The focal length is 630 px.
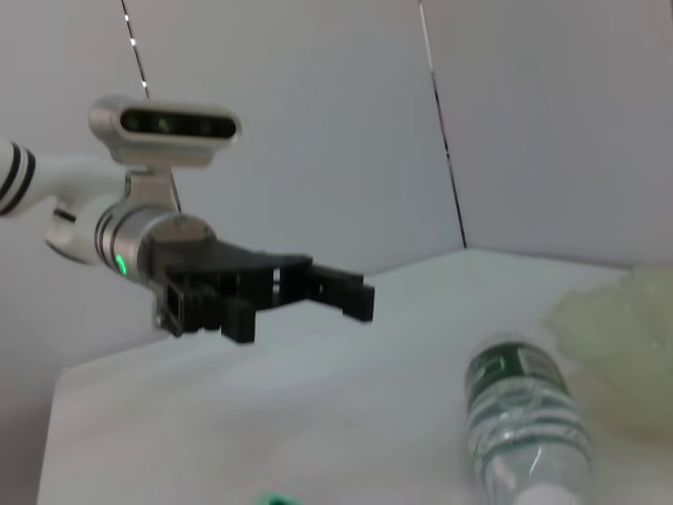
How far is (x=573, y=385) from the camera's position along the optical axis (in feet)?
1.48

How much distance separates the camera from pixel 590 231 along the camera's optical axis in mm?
751

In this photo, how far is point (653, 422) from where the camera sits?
1.247 feet

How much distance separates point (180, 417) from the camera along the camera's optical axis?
1.797 feet

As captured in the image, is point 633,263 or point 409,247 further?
point 409,247

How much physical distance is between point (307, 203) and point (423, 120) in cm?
21.4

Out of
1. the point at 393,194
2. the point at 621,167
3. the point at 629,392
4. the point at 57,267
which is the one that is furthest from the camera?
the point at 393,194

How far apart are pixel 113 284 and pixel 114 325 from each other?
0.05 metres

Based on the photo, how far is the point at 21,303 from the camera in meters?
0.77

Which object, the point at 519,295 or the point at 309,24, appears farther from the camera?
the point at 309,24

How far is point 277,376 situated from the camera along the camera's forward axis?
1.959 ft

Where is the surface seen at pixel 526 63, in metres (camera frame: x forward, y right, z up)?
(0.769, 0.219, 0.228)

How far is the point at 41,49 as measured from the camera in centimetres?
74.4

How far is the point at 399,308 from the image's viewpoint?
0.73 m

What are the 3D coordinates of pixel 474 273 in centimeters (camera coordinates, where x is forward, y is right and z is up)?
(82.6, 17.0, -2.5)

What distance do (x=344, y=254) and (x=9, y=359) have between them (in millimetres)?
444

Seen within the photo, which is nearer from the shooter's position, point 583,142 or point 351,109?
point 583,142

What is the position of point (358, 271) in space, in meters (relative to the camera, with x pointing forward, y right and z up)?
(0.926, 0.021, -0.026)

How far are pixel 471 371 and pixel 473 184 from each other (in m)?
0.58

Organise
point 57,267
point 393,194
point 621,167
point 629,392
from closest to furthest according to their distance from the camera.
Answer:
point 629,392
point 621,167
point 57,267
point 393,194

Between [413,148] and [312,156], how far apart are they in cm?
15.7

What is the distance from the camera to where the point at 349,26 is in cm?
87.4

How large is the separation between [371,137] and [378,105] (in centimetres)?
4.5
